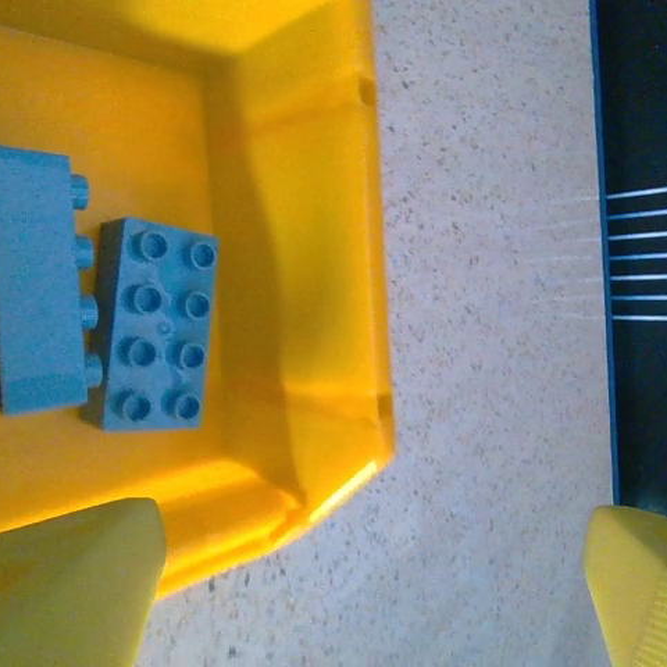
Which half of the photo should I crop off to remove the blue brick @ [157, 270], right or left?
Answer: Left.
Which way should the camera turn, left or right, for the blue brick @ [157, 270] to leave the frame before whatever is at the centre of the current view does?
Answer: Right.
